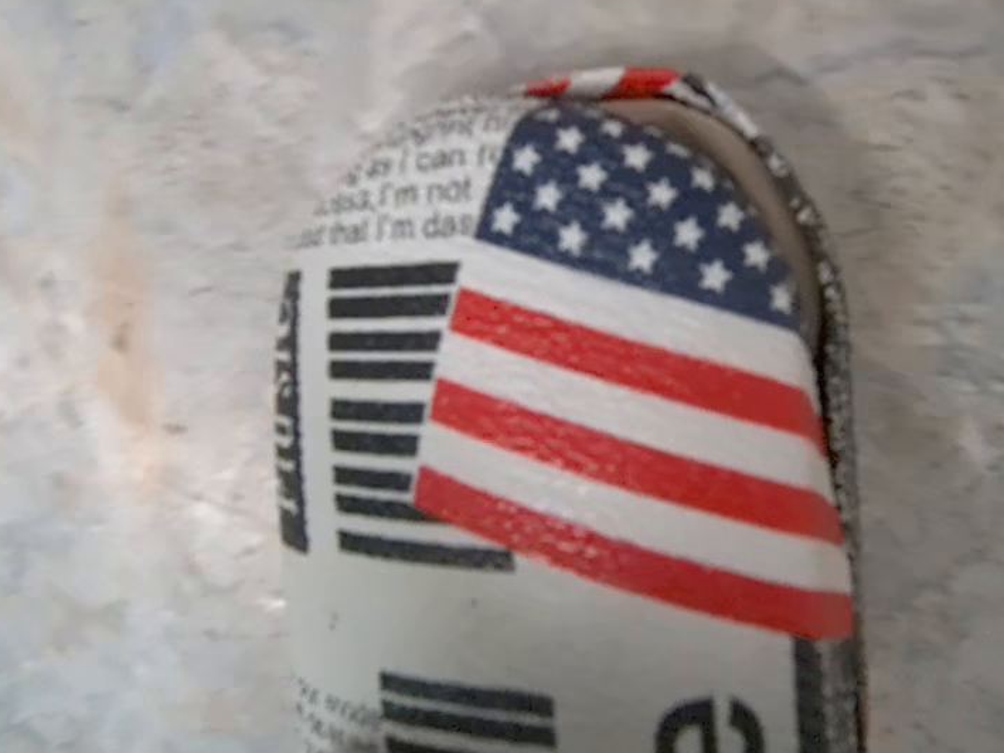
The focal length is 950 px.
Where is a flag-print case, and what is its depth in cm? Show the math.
Pixel: (561, 374)
Edges: (287, 591), (850, 563)
Size in the image = sqrt((850 - 287)**2 + (591 - 563)**2) = 564 px
True size ~ 4.9 cm
Distance = focal length * true size / size in the image = 950 * 4.9 / 564 = 8.3 cm
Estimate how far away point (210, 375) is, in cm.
11.4
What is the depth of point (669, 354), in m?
0.08
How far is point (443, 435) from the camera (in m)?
0.08
